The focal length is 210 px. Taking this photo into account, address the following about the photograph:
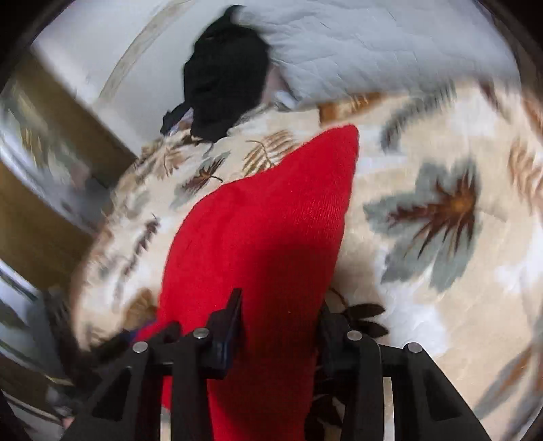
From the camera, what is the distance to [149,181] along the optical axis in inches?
20.15

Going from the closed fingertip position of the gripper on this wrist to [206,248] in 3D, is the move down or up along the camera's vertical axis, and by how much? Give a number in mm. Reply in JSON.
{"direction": "up", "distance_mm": 28}

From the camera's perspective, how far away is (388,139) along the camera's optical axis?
20.8 centimetres

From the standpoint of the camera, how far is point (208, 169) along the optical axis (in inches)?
14.38

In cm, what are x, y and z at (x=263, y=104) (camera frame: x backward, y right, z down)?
(-43.6, -2.8, -32.9)

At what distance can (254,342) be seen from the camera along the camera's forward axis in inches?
3.63

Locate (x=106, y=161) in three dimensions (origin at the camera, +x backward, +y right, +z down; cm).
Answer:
(-87.6, -102.2, -46.1)

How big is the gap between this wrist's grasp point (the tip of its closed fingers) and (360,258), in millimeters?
75

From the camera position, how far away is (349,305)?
142mm

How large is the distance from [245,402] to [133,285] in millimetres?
293

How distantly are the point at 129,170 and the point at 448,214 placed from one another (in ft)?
3.112

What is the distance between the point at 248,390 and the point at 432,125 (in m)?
0.334

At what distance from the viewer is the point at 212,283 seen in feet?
0.466

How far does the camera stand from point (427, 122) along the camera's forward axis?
0.626ft

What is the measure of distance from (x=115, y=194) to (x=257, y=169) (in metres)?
0.716

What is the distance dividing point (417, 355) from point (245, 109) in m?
0.536

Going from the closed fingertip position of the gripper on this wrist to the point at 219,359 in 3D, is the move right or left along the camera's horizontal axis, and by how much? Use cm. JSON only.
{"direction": "left", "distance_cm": 2.2}

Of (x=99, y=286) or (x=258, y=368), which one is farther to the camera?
(x=99, y=286)

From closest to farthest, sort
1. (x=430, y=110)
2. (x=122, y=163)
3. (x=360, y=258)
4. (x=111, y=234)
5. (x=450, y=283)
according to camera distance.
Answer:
(x=450, y=283) < (x=360, y=258) < (x=430, y=110) < (x=111, y=234) < (x=122, y=163)

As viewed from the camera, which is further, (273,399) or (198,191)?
(198,191)

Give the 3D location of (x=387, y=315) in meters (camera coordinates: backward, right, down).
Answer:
(-0.122, 0.078, 0.054)

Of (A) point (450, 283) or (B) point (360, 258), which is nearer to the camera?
(A) point (450, 283)

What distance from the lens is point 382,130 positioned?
0.221 meters

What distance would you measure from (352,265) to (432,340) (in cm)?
8.8

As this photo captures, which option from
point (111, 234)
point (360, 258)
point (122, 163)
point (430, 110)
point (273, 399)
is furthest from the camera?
point (122, 163)

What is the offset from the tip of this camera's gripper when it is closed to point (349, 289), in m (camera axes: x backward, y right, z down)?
(-0.019, 0.056, 0.003)

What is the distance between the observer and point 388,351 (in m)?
0.068
